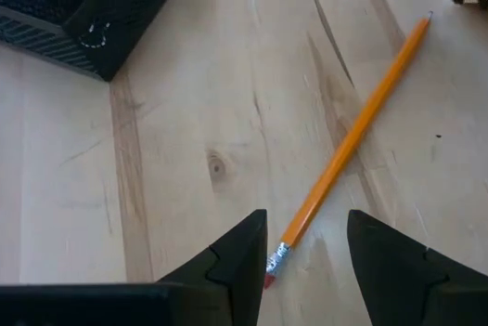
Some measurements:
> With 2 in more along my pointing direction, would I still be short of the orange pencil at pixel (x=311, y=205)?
no
